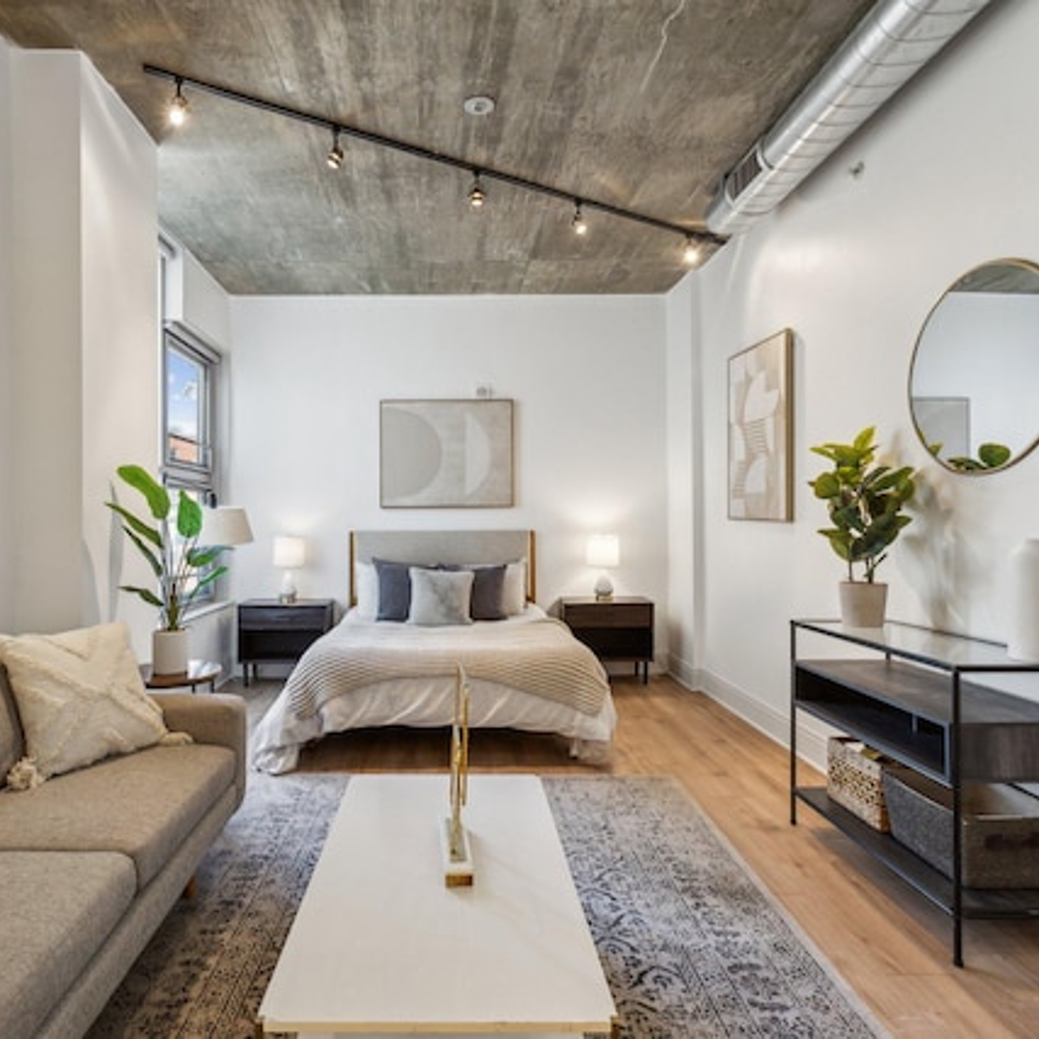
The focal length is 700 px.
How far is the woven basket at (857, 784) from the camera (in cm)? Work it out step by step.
Opposite edges: (830, 736), (887, 831)
Actual size ≈ 40.9 cm
Apparent size = sqrt((887 - 830)^2 + (831 - 736)^2) = 111 px
Depth = focal length * actual size / apparent size = 700 * 40.9 / 111 = 257.9 cm
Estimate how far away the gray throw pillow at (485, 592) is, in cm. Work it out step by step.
Opposite edges: (487, 565), (487, 621)
Actual size ≈ 38.8 cm
Apparent size = 621 - 565 = 56 px
Depth = focal length * actual size / apparent size = 700 * 38.8 / 56 = 485.0 cm
